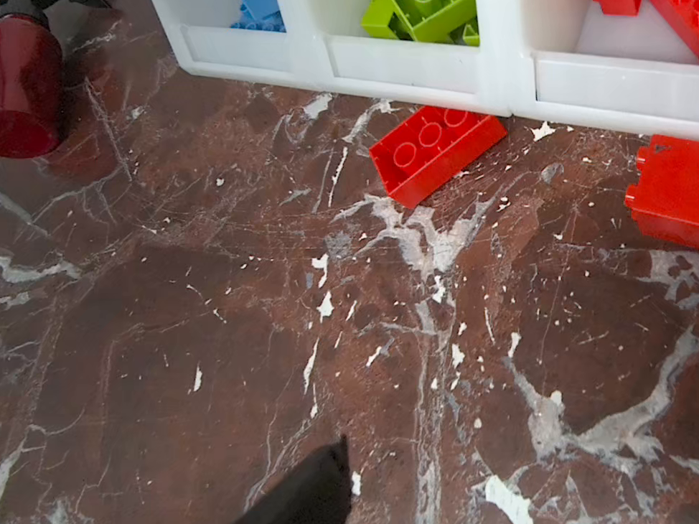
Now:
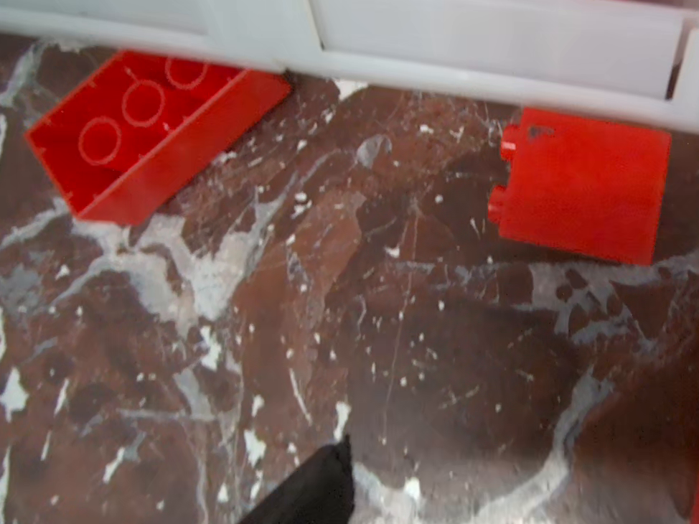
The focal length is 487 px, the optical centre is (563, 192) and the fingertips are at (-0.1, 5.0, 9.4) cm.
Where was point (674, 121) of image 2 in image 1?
out of view
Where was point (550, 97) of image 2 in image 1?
[669, 129]
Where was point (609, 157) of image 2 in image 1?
out of view
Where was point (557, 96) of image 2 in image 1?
[674, 128]
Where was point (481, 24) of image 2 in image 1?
[630, 83]
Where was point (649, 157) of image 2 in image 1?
out of view
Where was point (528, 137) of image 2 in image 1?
[654, 152]
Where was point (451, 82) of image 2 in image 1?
[608, 120]
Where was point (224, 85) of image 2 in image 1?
[474, 125]
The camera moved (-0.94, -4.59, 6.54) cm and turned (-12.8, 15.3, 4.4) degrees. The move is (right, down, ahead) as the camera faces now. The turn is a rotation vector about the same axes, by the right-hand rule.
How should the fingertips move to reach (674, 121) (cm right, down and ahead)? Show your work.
Match in image 1: out of view, so can't triangulate
Estimated depth: about 12.4 cm
Right of the camera = (x - centre x) * depth / focal length = (674 - 563) * 12.4 / 487 = 2.8 cm
Down from the camera = (y - centre y) * depth / focal length = (121 - 192) * 12.4 / 487 = -1.8 cm
From the fingertips = (right, down, depth) - fingertips = (2.8, -1.8, 12.4) - (-0.1, 5.0, 9.4) = (2.9, -6.8, 3.0) cm
If I closed now, would that point be between the fingertips? no
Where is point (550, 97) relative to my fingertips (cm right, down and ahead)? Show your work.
Match in image 1: (669, 129)
Lens distortion: small
Without the rotation = (669, 129) rotated by (12.8, -15.3, -4.4) degrees = (529, 12)
Parallax in y = 12 - 97 = -85 px
Pixels from centre = 12 - 192 = -180 px
Depth = (focal length * move down - pixels from centre * move ahead) / parallax = (487 * (-4.59) - (-180) * 6.54) / (-85) = (-2235.33 - (-1177.2)) / (-85) = -1058.13 / (-85) = 12.4 cm
Right of the camera = (x - centre x) * depth / focal length = (550 - 563) * 12.4 / 487 = -0.3 cm
Down from the camera = (y - centre y) * depth / focal length = (97 - 192) * 12.4 / 487 = -2.4 cm
From the fingertips = (right, down, depth) - fingertips = (-0.3, -2.4, 12.4) - (-0.1, 5.0, 9.4) = (-0.2, -7.4, 3.0) cm
If I closed now, would that point be between the fingertips? no
